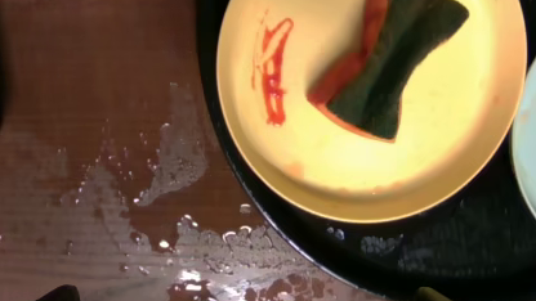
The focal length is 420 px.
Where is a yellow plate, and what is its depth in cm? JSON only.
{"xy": [358, 179], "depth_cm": 27.3}
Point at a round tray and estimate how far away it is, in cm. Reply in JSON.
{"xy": [472, 250], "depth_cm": 29.1}
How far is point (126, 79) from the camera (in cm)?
25.6
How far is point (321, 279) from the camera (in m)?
0.288
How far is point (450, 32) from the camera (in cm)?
22.6
